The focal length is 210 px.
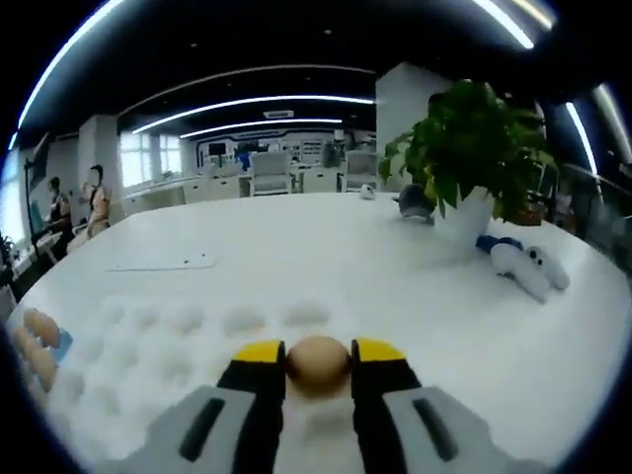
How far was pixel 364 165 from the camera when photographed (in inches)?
93.19

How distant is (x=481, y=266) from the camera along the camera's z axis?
0.277 m

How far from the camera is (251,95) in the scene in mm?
3554

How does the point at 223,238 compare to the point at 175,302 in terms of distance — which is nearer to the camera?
the point at 175,302

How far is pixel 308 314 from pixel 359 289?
0.074 m

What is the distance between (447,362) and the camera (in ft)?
0.431

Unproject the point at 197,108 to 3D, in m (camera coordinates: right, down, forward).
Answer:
(-2.775, -3.116, 3.357)

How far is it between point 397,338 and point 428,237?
0.296 m

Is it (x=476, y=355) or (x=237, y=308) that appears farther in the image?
(x=237, y=308)

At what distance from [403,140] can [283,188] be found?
2031 mm

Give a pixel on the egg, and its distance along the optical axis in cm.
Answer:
[318, 362], 9.3 cm

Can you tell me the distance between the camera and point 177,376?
0.384ft

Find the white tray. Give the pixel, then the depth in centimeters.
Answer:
(188,346), 15.1 centimeters

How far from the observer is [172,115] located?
3.270 meters

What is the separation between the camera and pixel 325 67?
8.853ft

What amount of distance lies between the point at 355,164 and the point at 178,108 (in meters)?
4.419

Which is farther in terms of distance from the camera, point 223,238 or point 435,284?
point 223,238

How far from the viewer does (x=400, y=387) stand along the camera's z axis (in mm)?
61

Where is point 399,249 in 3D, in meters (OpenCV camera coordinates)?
(0.143, 0.008, 0.347)
